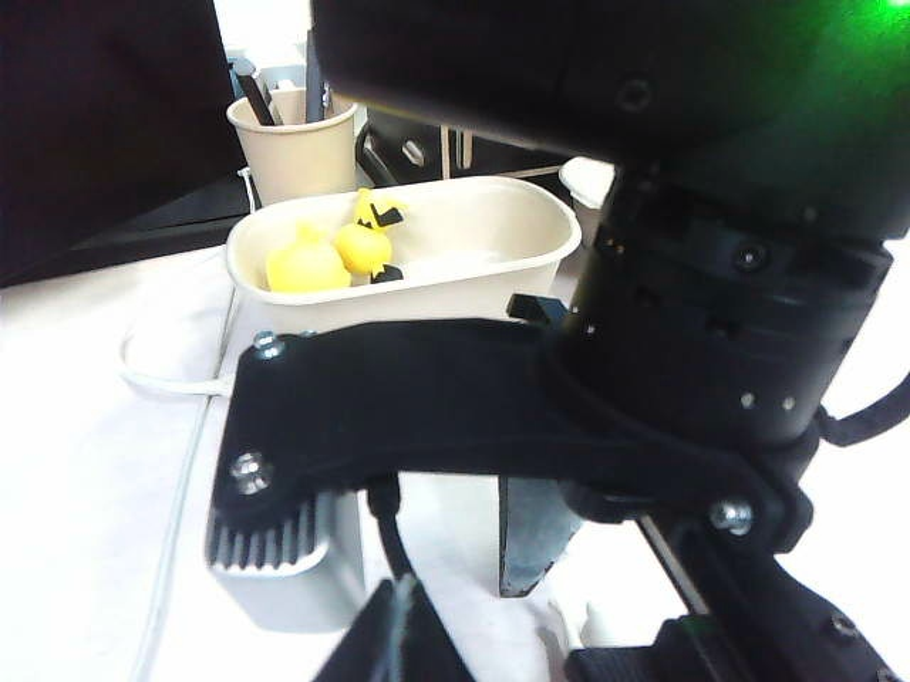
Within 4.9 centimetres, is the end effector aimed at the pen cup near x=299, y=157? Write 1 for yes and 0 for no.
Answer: 0
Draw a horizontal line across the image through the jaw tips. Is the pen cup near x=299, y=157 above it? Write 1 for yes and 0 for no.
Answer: 1
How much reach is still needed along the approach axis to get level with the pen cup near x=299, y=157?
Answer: approx. 0.303 metres
